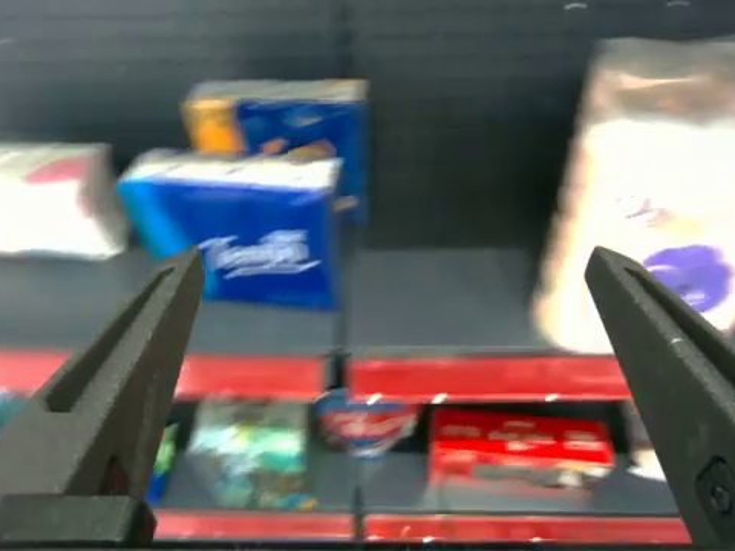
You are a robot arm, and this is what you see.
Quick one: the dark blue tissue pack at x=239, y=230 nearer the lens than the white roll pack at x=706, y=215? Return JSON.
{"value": false}
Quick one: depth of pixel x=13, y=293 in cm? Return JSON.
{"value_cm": 49.3}
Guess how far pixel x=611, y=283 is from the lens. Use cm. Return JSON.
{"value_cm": 11.8}
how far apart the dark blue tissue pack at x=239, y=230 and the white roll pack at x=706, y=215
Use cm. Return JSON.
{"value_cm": 33.7}
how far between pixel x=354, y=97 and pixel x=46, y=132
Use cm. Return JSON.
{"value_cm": 40.2}
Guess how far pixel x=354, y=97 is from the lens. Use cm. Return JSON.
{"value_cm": 46.7}
